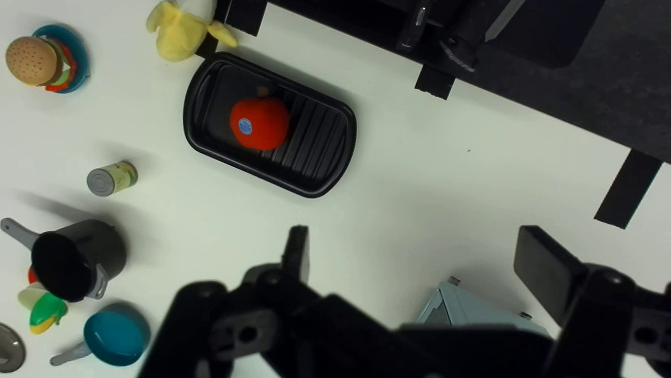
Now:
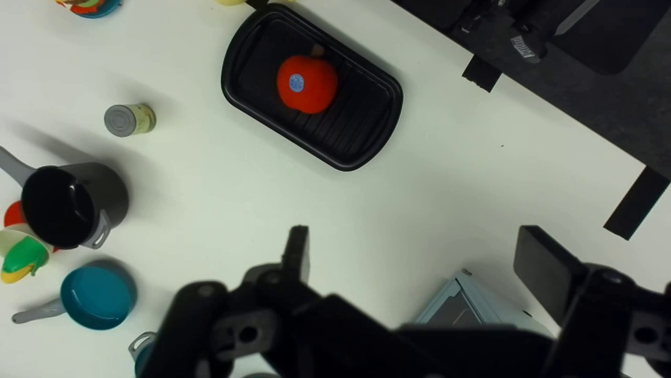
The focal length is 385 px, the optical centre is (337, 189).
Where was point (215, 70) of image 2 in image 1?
[178, 121]
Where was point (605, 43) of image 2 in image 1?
[547, 37]
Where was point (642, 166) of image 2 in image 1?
[627, 149]
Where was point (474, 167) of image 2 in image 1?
[443, 175]
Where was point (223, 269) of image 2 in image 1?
hidden
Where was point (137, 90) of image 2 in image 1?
[116, 149]
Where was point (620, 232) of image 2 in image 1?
[614, 222]
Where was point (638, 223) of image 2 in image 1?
[633, 210]
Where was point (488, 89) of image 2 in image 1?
[444, 96]
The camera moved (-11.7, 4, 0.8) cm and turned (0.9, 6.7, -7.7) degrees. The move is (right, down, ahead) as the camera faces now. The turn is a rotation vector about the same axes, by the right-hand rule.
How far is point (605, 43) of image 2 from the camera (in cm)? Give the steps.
In image 1: (547, 37)
Lens distortion: small
Corrected for the turn = (547, 37) rotated by (-0.9, -6.7, 7.7) degrees = (508, 77)
Shift in x = 508 - 605 = -97 px
Pixels from centre = 508 - 337 = 171 px
Depth = (focal length * move right - pixels from centre * move ahead) / shift = (385 * (-11.7) - 171 * 0.8) / (-97) = (-4504.5 - 136.8) / (-97) = -4641.3 / (-97) = 47.8 cm
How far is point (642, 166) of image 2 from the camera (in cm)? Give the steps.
In image 1: (627, 149)
Lens distortion: small
Corrected for the turn = (627, 149) rotated by (-0.9, -6.7, 7.7) degrees = (564, 191)
Shift in x = 564 - 642 = -78 px
Pixels from centre = 564 - 337 = 227 px
Depth = (focal length * move right - pixels from centre * move ahead) / shift = (385 * (-11.7) - 227 * 0.8) / (-78) = (-4504.5 - 181.6) / (-78) = -4686.1 / (-78) = 60.1 cm
